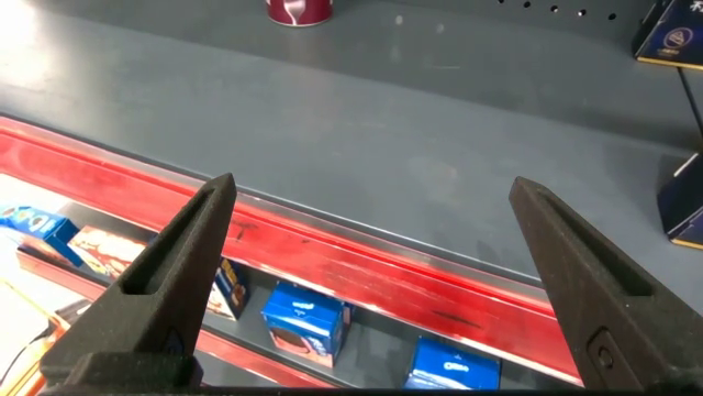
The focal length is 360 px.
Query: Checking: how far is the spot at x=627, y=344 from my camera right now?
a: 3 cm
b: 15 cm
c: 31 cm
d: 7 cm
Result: d
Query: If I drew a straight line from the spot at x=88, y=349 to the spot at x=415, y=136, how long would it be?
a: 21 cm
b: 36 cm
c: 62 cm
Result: a
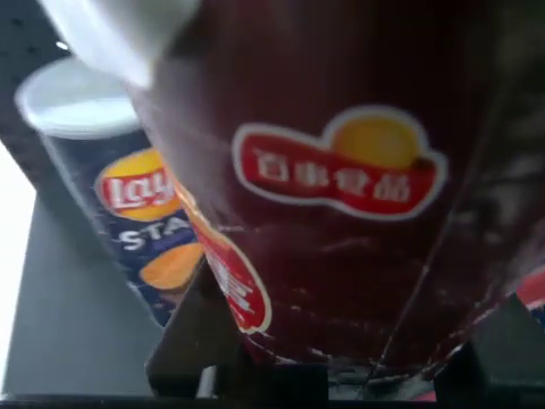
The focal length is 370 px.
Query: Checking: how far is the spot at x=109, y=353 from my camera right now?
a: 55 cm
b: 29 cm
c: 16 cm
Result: b
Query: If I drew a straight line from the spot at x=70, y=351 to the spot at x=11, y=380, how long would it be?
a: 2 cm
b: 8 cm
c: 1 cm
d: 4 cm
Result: d
